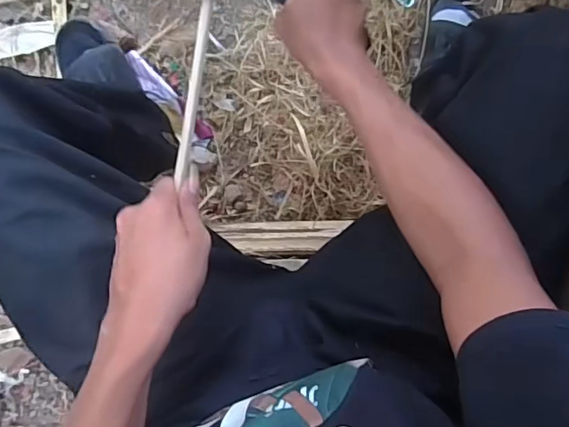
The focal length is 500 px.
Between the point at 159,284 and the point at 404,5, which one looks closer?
the point at 159,284

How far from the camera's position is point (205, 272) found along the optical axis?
39.3cm

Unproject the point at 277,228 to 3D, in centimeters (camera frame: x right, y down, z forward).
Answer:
(-0.7, 2.4, 79.1)

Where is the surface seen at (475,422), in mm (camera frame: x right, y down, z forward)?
(97, 106, 240)

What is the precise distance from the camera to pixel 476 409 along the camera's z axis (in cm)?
24.3

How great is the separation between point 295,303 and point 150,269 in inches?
5.57

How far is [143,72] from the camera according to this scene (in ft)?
2.92

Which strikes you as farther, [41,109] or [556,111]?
[41,109]

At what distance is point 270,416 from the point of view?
33.5cm

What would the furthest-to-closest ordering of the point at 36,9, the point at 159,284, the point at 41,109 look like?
the point at 36,9, the point at 41,109, the point at 159,284

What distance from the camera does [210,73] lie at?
35.26 inches

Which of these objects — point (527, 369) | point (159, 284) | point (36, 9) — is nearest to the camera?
point (527, 369)

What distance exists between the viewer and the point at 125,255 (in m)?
0.38

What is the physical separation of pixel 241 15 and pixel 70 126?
0.48 metres

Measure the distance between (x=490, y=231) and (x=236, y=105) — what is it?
2.053 feet

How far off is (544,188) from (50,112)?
0.43m

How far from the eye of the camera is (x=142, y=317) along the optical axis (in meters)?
0.36

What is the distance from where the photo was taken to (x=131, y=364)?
0.35 m

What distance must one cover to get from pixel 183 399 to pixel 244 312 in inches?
3.45

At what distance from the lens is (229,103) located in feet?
2.92

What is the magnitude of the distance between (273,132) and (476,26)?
0.49 meters

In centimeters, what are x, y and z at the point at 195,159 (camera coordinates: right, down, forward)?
(-14.7, -9.1, 89.0)
